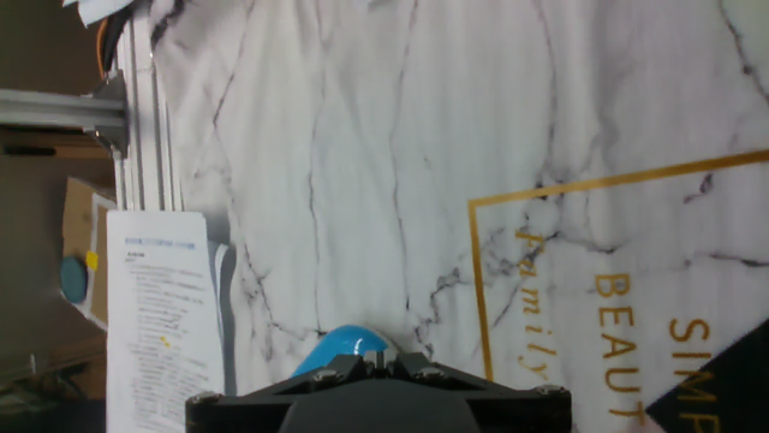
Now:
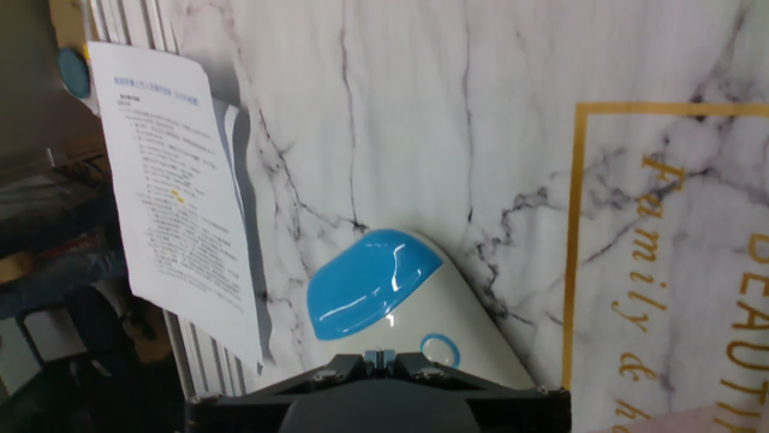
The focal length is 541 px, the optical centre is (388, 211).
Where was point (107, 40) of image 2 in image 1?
[124, 208]
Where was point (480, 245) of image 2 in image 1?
[417, 329]
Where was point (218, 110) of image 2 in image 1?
[211, 249]
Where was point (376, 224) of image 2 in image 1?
[336, 325]
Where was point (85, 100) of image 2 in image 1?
[79, 305]
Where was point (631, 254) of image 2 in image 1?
[523, 311]
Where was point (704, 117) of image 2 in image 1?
[546, 196]
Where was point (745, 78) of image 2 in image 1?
[563, 167]
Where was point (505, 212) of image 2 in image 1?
[432, 294]
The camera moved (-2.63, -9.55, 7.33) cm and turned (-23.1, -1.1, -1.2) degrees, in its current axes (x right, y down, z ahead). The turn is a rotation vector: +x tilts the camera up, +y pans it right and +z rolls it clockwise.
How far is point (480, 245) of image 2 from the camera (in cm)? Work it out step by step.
Match in image 1: (417, 329)
Lens distortion: small
Without the rotation = (417, 329) rotated by (23.1, 1.1, 1.2) degrees = (427, 109)
Parallax in y = 109 - 245 = -136 px
Pixels from centre = 109 - 211 = -102 px
Depth = (focal length × move down - pixels from centre × move ahead) / parallax = (541 × (-9.55) - (-102) × 7.33) / (-136) = (-5166.55 - (-747.66)) / (-136) = -4418.89 / (-136) = 32.5 cm
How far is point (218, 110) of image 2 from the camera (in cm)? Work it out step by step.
Match in image 1: (211, 249)
Lens distortion: small
Without the rotation = (211, 249) rotated by (23.1, 1.1, 1.2) degrees = (214, 20)
Parallax in y = 20 - 110 = -90 px
Pixels from centre = 20 - 211 = -191 px
Depth = (focal length × move down - pixels from centre × move ahead) / parallax = (541 × (-9.55) - (-191) × 7.33) / (-90) = (-5166.55 - (-1400.03)) / (-90) = -3766.52 / (-90) = 41.9 cm
